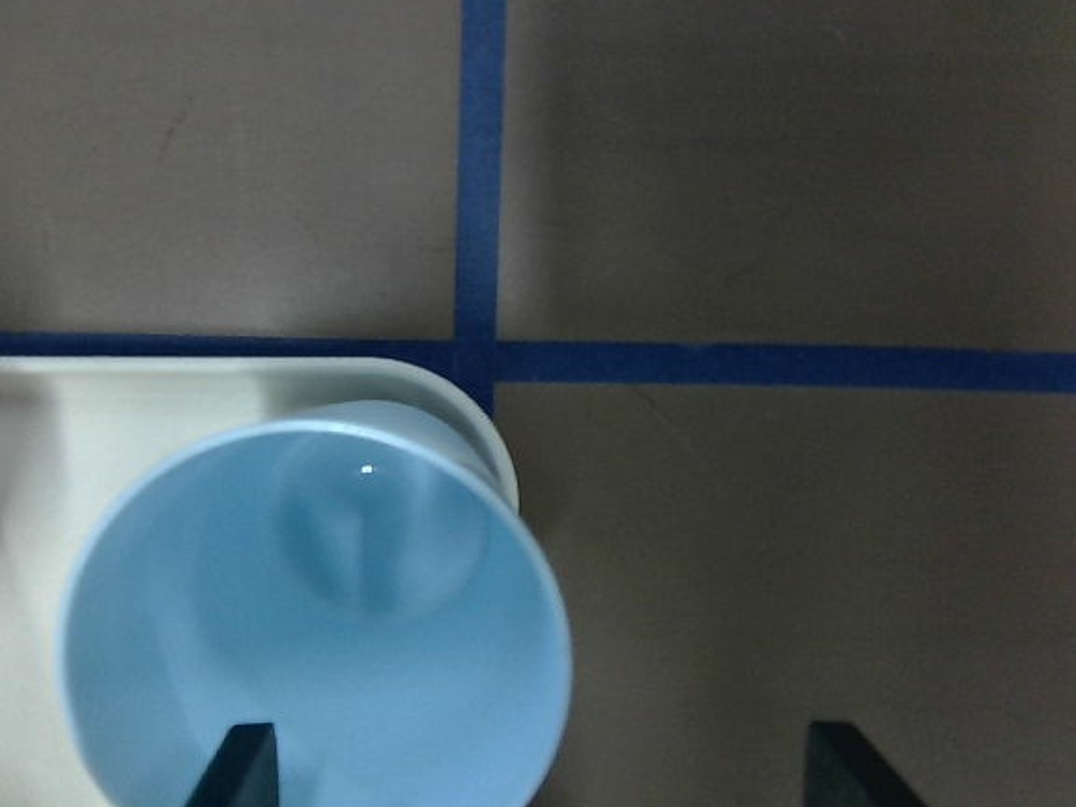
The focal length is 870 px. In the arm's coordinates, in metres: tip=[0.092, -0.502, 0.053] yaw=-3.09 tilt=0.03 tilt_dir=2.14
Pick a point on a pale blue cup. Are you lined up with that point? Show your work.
Pale blue cup: pixel (322, 574)
Where the gripper would land: (530, 624)
Gap right in the image ≈ -0.051 m
Gap up in the image ≈ 0.016 m
Image right, in the arm's axes = (cos(yaw), sin(yaw)) = (cos(-3.09), sin(-3.09)) = (-0.999, -0.052)
Image up, in the arm's axes = (-sin(yaw), cos(yaw)) = (0.052, -0.999)
Move = gap right × image right + gap up × image up = -0.051 × (-0.999, -0.052) + 0.016 × (0.052, -0.999) = (0.052, -0.013) m
Goal = tip + move = (0.092, -0.502) + (0.052, -0.013) = (0.144, -0.515) m
Distance to move = √(0.052² + (-0.013)²) = 0.054 m
Lined up (within 0.02 m)? 0.054 ≥ 0.02, so no
